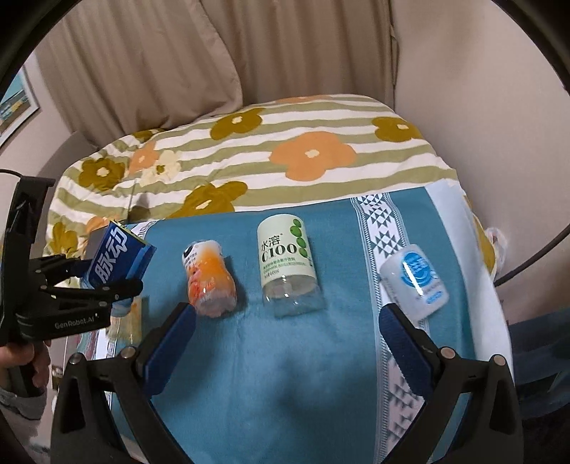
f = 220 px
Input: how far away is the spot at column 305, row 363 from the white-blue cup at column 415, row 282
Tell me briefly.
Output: Straight line: 0.148m.
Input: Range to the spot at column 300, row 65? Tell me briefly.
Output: Roughly 0.946m.
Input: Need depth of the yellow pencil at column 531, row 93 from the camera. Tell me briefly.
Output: There isn't a yellow pencil in this view.
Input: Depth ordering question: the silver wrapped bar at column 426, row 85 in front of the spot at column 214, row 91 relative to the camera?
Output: I'd need a view that shows the silver wrapped bar, and this one doesn't.
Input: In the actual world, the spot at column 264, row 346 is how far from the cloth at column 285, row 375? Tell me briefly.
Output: About 0.042m, straight-line.
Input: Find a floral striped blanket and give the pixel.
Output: column 285, row 157
